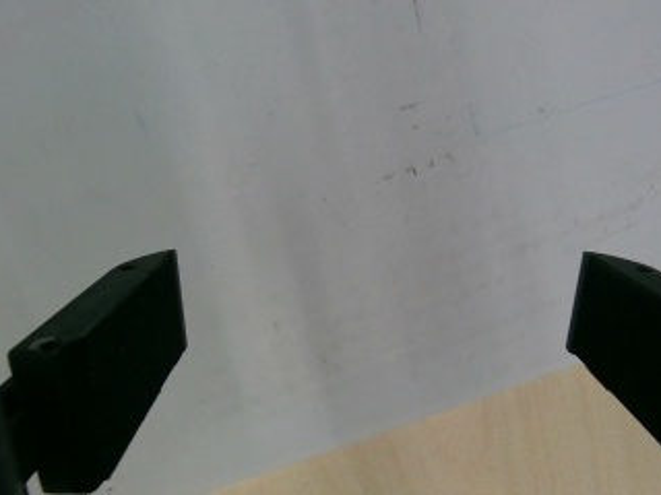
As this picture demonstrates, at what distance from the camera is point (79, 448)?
64mm

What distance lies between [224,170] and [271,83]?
0.041 m

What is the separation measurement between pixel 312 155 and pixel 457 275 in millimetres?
86

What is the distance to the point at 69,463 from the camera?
6.4 centimetres

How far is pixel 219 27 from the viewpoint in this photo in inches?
7.16

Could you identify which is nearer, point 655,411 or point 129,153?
point 655,411

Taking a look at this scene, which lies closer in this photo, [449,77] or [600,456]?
[449,77]

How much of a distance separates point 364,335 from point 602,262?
0.131 metres

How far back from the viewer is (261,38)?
0.184m

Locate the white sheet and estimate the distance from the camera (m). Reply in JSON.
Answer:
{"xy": [310, 155], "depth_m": 0.193}

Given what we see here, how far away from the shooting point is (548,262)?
21.2 cm

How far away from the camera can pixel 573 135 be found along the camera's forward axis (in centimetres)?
20.5

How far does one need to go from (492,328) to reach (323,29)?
0.155m

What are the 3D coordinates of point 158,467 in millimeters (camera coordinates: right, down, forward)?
(-79, 101, 206)

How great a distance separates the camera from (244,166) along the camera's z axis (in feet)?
0.626

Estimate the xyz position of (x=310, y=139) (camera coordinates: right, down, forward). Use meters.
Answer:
(-0.008, -0.046, 0.192)

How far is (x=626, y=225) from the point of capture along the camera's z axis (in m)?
0.214
